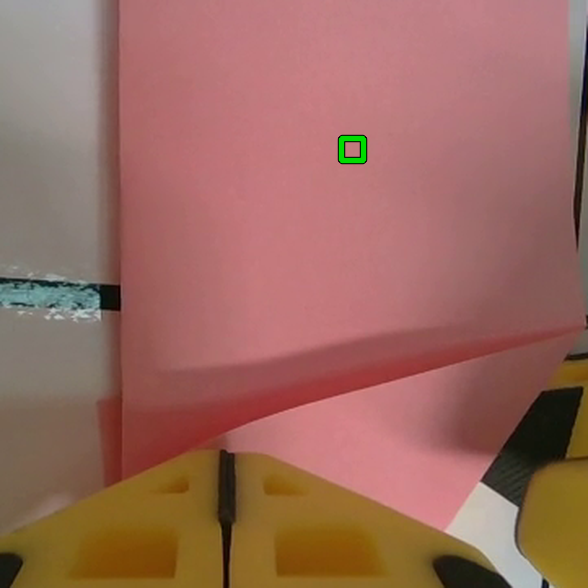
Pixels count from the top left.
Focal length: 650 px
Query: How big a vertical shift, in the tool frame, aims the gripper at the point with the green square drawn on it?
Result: Just 3.4 cm up.
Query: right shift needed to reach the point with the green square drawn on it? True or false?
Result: True.
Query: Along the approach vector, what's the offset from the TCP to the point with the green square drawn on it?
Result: Approximately 5.3 cm.
